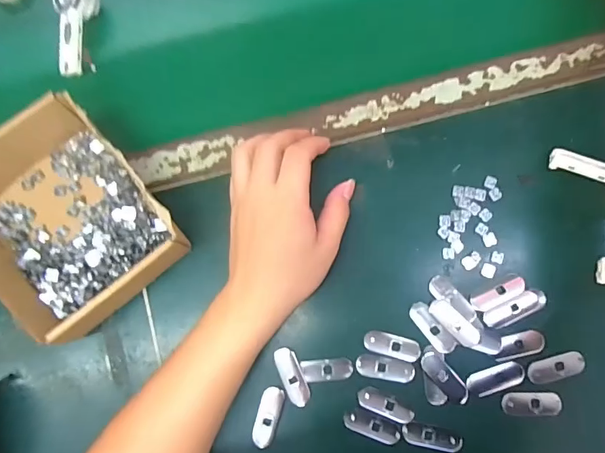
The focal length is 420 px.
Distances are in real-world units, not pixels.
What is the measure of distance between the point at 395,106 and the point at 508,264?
182 millimetres

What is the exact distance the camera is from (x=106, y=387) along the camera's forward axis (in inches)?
14.65

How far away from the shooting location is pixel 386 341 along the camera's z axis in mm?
372

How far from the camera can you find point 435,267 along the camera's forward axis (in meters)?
0.380

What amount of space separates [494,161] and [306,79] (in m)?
0.297

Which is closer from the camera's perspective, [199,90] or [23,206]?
[23,206]

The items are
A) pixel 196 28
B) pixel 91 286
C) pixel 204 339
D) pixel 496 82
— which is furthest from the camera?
pixel 196 28

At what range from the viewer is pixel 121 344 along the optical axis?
37.7 cm

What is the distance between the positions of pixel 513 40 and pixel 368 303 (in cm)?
40.8

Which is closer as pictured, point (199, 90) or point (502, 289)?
point (502, 289)

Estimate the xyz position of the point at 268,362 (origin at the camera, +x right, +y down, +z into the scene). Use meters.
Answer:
(-0.031, 0.124, 0.372)

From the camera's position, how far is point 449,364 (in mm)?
364

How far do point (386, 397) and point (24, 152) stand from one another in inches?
15.41

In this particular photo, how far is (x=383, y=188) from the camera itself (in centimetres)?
39.3

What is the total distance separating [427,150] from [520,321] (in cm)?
17.6

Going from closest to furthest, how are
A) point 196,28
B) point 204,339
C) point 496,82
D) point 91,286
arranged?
point 204,339, point 91,286, point 496,82, point 196,28

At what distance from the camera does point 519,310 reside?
1.210 ft

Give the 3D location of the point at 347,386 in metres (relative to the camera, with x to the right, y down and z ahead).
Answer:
(0.040, 0.143, 0.365)

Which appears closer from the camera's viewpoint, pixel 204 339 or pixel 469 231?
pixel 204 339

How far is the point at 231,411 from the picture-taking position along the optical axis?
1.175ft

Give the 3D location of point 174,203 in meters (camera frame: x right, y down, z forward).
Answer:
(-0.121, -0.021, 0.399)

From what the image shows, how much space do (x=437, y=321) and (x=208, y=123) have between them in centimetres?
35.6

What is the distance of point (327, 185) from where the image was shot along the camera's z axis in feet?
1.276
